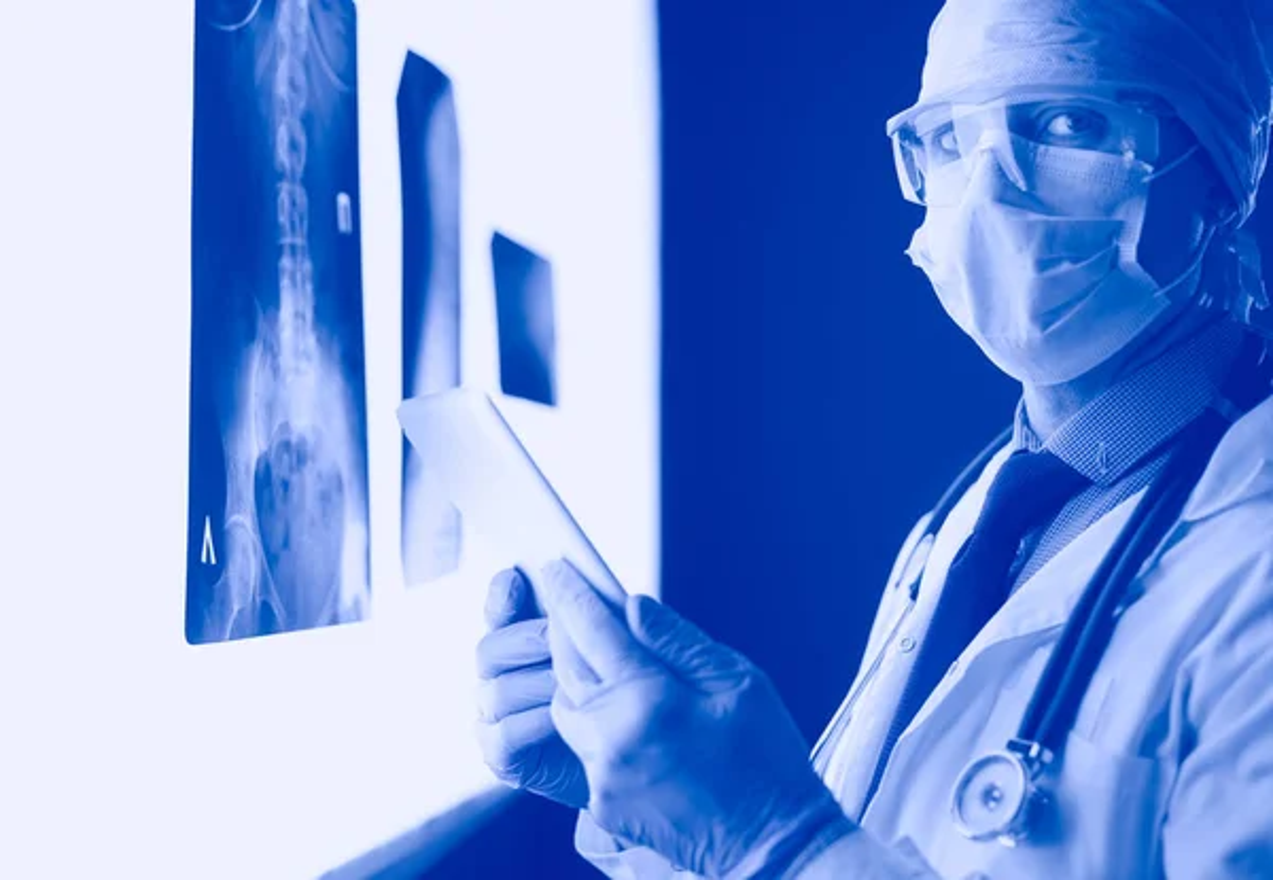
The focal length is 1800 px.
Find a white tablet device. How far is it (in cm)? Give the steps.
Position in the image: (499, 484)
Endpoints: (416, 397), (620, 607)
Size in the image = sqrt((620 - 416)^2 + (607 - 397)^2) = 293 px
True size ≈ 13.9 cm
Distance = focal length * true size / size in the image = 1800 * 13.9 / 293 = 85.4 cm
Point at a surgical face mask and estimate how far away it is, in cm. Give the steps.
Position in the image: (1047, 257)
Endpoints: (930, 185), (1153, 321)
Size in the image = sqrt((1153 - 930)^2 + (321 - 185)^2) = 261 px
True size ≈ 13.9 cm
Distance = focal length * true size / size in the image = 1800 * 13.9 / 261 = 95.9 cm
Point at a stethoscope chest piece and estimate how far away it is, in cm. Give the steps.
Position in the image: (1000, 794)
Endpoints: (968, 838), (1038, 745)
Size in the image = sqrt((1038 - 968)^2 + (838 - 745)^2) = 116 px
True size ≈ 5.4 cm
Distance = focal length * true size / size in the image = 1800 * 5.4 / 116 = 83.8 cm
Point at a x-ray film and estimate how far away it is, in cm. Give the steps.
Position in the image: (427, 300)
Endpoints: (423, 58), (427, 579)
Size in the image = sqrt((427 - 423)^2 + (579 - 58)^2) = 521 px
True size ≈ 33.0 cm
Distance = focal length * true size / size in the image = 1800 * 33.0 / 521 = 114.0 cm
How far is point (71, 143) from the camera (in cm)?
81.6
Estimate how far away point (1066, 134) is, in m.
0.958
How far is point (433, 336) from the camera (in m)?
1.138
